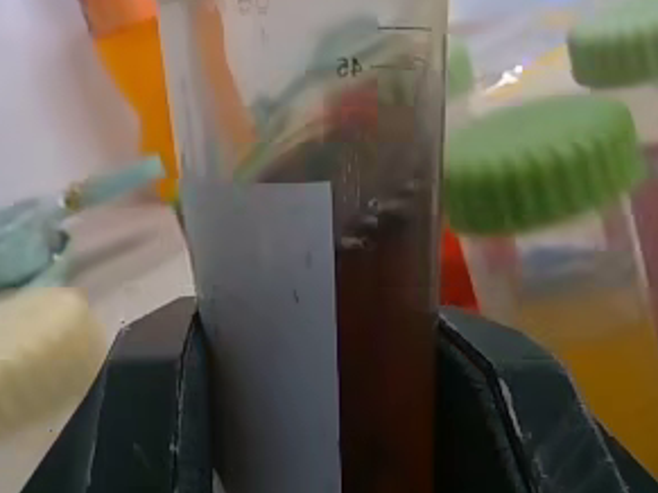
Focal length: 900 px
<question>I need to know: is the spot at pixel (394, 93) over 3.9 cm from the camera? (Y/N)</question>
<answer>Y</answer>
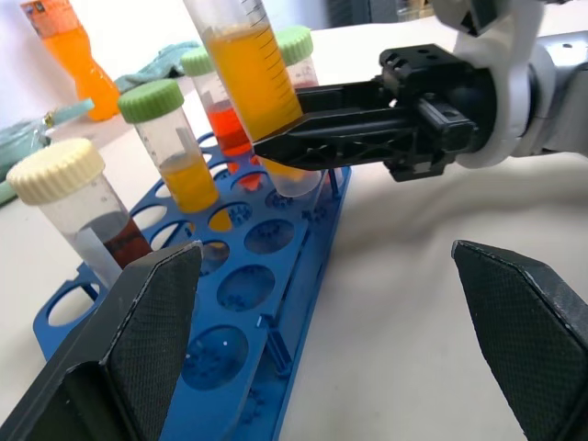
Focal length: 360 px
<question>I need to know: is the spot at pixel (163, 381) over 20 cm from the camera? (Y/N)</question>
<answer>N</answer>
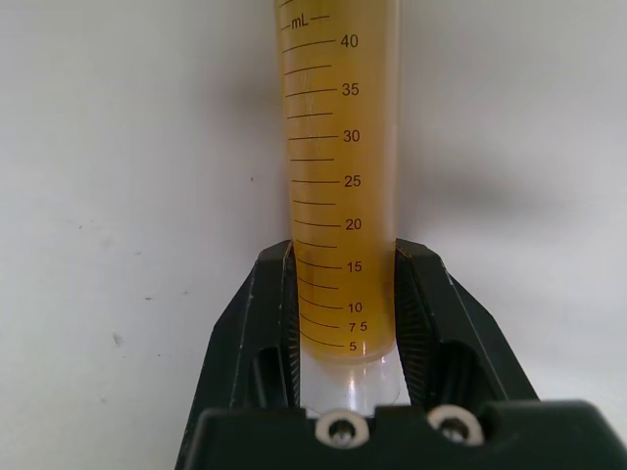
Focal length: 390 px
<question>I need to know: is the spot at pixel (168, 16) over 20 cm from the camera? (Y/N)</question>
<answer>N</answer>
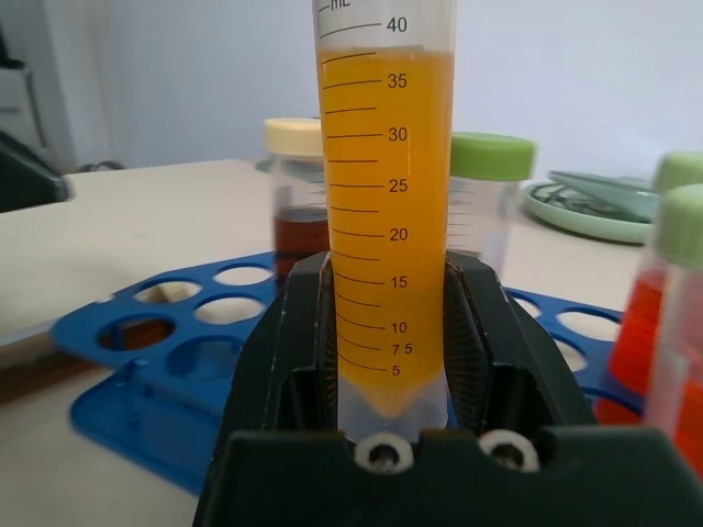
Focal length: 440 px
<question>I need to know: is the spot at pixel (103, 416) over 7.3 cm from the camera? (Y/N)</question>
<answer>Y</answer>
